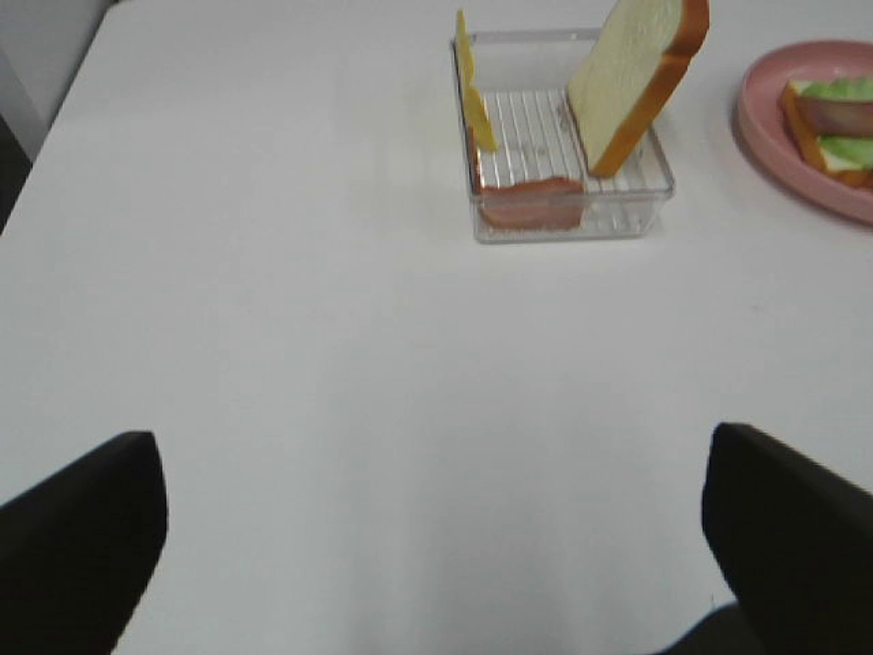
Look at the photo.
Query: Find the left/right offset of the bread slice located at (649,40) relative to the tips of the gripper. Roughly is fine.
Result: Right by 15 cm.
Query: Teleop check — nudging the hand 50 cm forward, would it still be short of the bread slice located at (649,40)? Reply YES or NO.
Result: NO.
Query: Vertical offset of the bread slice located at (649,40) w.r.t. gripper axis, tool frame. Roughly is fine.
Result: Up by 7 cm.
